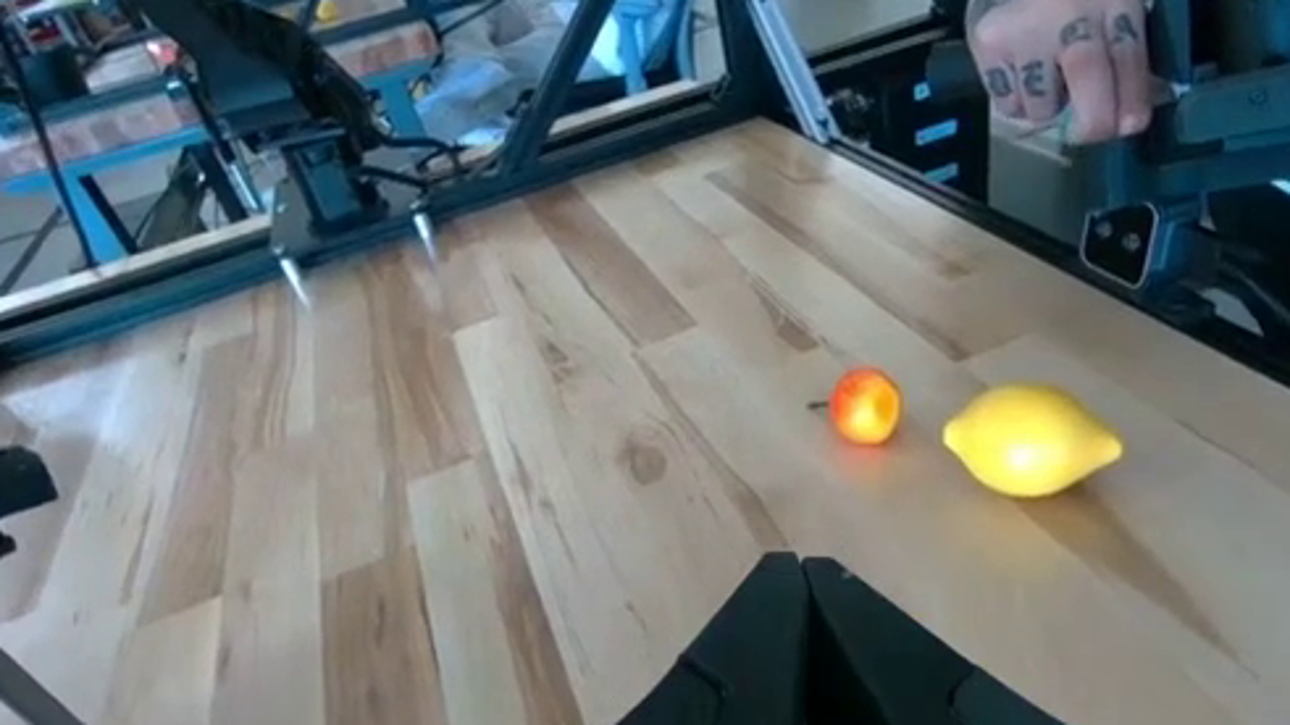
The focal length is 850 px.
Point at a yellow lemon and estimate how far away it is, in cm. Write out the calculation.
Pixel: (1033, 442)
Edge pixels: (985, 395), (1072, 483)
Apparent span = √((1072 − 985)² + (483 − 395)²) = 124 px
Actual span ≈ 4.6 cm
Distance from the camera = focal length × actual span ÷ apparent span = 850 × 4.6 ÷ 124 = 31.5 cm
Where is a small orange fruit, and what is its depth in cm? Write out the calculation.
Pixel: (863, 397)
Edge pixels: (867, 369), (867, 442)
Apparent span = 442 − 369 = 73 px
Actual span ≈ 3.2 cm
Distance from the camera = focal length × actual span ÷ apparent span = 850 × 3.2 ÷ 73 = 37.3 cm
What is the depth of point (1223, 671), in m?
0.264
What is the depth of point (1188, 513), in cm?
31.5
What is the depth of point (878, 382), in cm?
36.9
